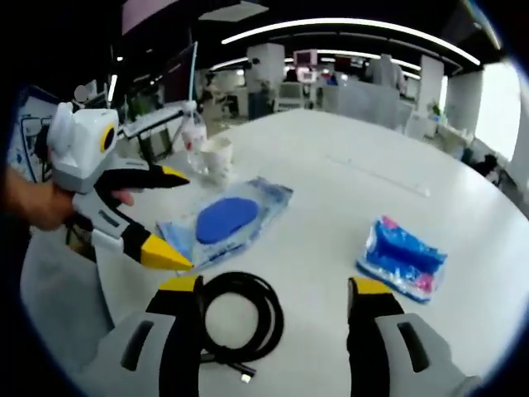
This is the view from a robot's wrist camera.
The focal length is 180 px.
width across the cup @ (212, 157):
5.5 centimetres
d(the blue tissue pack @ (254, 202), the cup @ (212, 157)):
12.0 centimetres
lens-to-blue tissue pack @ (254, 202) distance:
29.5 centimetres
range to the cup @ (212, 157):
31.3 centimetres
